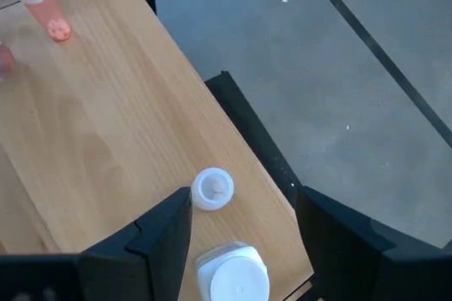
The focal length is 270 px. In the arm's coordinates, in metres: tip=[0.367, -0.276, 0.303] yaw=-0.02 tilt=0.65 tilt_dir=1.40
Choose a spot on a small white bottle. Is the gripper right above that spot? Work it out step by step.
Small white bottle: at (232, 276)
Where the gripper would land: (213, 217)
Error right in the image ≈ 0.006 m
Error up in the image ≈ -0.041 m
Image right, in the arm's axes = (cos(yaw), sin(yaw)) = (cos(-0.02), sin(-0.02)) = (1.000, -0.020)
Image up, in the arm's axes = (-sin(yaw), cos(yaw)) = (0.020, 1.000)
Move = error right * image right + error up * image up = 0.006 * (1.000, -0.020) + (-0.041) * (0.020, 1.000) = (0.005, -0.041) m
New position = tip + move = (0.367, -0.276) + (0.005, -0.041) = (0.372, -0.317) m
Distance to move = sqrt(0.005^2 + (-0.041)^2) = 0.041 m
Lined up (within 0.02 m)? 0.041 >= 0.02, so no
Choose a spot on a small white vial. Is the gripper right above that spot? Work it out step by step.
Small white vial: at (212, 188)
Where the gripper would land: (213, 217)
Error right in the image ≈ -0.006 m
Error up in the image ≈ 0.019 m
Image right, in the arm's axes = (cos(yaw), sin(yaw)) = (cos(-0.02), sin(-0.02)) = (1.000, -0.020)
Image up, in the arm's axes = (-sin(yaw), cos(yaw)) = (0.020, 1.000)
Move = error right * image right + error up * image up = -0.006 * (1.000, -0.020) + 0.019 * (0.020, 1.000) = (-0.006, 0.019) m
New position = tip + move = (0.367, -0.276) + (-0.006, 0.019) = (0.361, -0.257) m
Distance to move = sqrt((-0.006)^2 + 0.019^2) = 0.01992 m
Lined up (within 0.02 m)? 0.01992 < 0.02, so yes
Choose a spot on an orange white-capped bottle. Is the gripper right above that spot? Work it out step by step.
Orange white-capped bottle: at (58, 29)
Where the gripper would land: (213, 217)
Error right in the image ≈ -0.165 m
Error up in the image ≈ 0.186 m
Image right, in the arm's axes = (cos(yaw), sin(yaw)) = (cos(-0.02), sin(-0.02)) = (1.000, -0.020)
Image up, in the arm's axes = (-sin(yaw), cos(yaw)) = (0.020, 1.000)
Move = error right * image right + error up * image up = -0.165 * (1.000, -0.020) + 0.186 * (0.020, 1.000) = (-0.161, 0.189) m
New position = tip + move = (0.367, -0.276) + (-0.161, 0.189) = (0.206, -0.087) m
Distance to move = sqrt((-0.161)^2 + 0.189^2) = 0.248 m
Lined up (within 0.02 m)? 0.248 >= 0.02, so no
